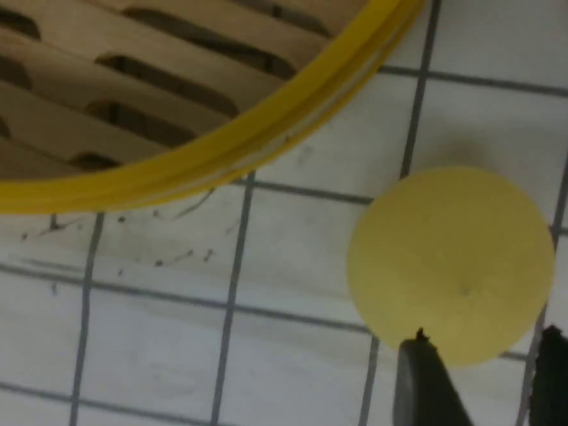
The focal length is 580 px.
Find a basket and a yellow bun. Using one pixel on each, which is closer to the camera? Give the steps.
Basket: at (24, 107), depth ~ 18.5 cm
Yellow bun: at (451, 260), depth ~ 15.5 cm
Depths: 15.5 < 18.5
Closer: yellow bun
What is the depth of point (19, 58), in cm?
18.9
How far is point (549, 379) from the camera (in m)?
0.102
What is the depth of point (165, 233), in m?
0.199
